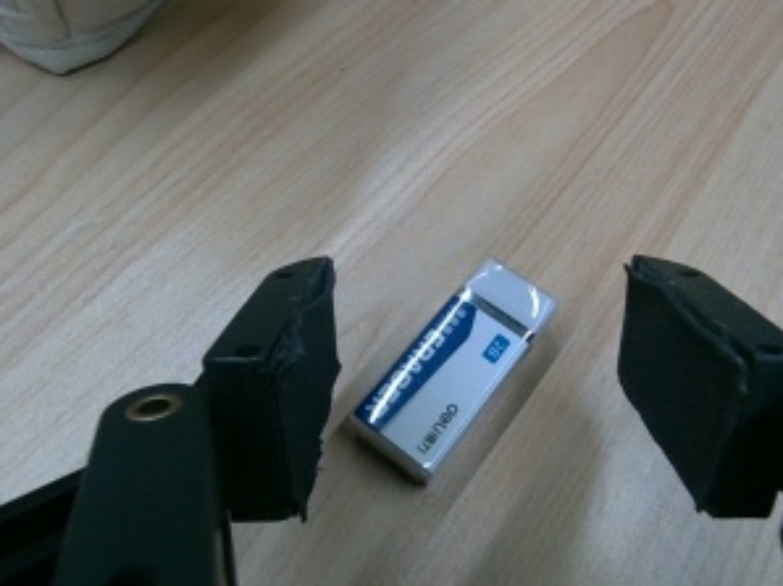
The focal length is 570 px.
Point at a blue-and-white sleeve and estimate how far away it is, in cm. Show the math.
Pixel: (455, 369)
Edge pixels: (385, 453), (518, 280)
Size in pixels = √((518 - 385)² + (453 - 280)²) = 218 px
Real size ≈ 4.2 cm
Distance from the camera = focal length × real size / size in pixels = 570 × 4.2 / 218 = 11.0 cm
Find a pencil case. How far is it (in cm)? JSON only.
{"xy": [45, 30], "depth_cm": 13.1}
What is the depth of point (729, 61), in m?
0.168
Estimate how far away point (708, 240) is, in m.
0.137
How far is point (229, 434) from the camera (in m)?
0.072
